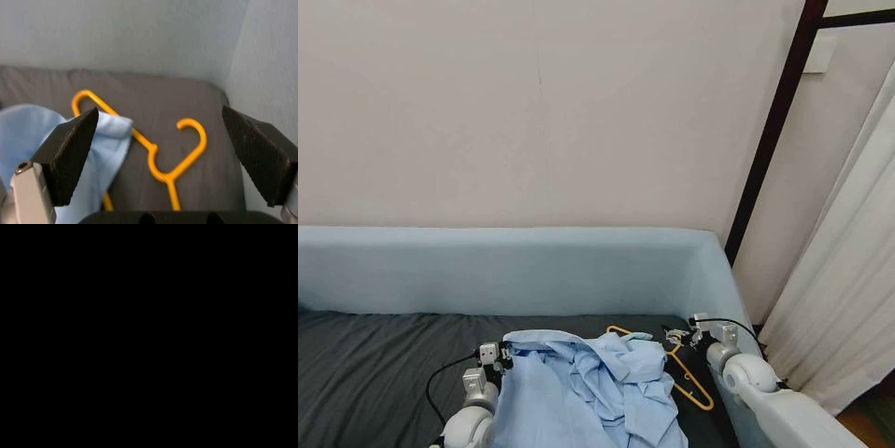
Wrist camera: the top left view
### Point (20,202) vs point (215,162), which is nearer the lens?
Point (20,202)

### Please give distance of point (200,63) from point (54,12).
About 386 mm

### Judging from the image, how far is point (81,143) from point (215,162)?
About 271 mm

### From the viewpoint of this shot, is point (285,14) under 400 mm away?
Yes

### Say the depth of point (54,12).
About 389 mm

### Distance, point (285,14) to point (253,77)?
About 80 mm

